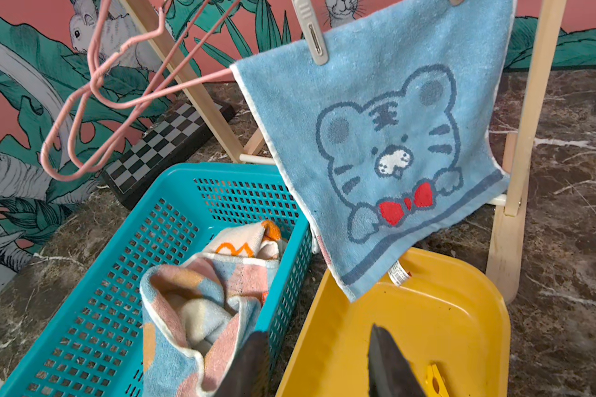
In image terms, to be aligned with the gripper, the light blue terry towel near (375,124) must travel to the left.
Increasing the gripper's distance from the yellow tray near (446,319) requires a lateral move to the left.
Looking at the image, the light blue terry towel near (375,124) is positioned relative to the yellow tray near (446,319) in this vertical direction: up.
